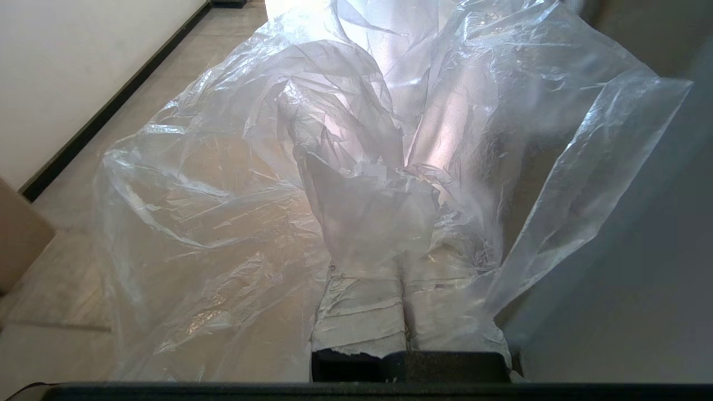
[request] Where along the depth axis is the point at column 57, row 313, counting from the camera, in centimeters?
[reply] 78.3 centimeters
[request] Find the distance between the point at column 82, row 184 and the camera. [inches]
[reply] 41.7 inches
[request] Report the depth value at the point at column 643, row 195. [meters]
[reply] 0.342 meters
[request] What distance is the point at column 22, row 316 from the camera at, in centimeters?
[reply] 78.0 centimeters
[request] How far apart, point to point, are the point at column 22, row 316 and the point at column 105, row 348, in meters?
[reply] 0.228 meters
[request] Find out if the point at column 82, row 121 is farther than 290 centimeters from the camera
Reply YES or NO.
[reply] NO
